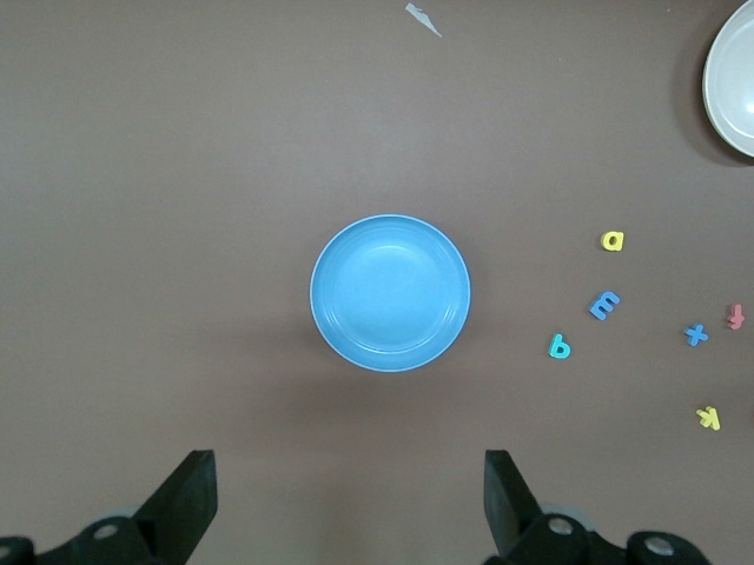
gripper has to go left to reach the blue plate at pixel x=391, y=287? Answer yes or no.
no
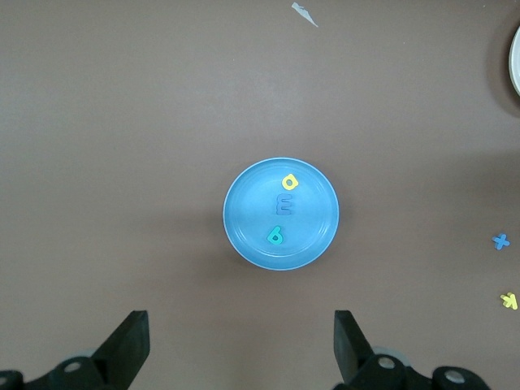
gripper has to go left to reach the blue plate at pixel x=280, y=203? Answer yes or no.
no
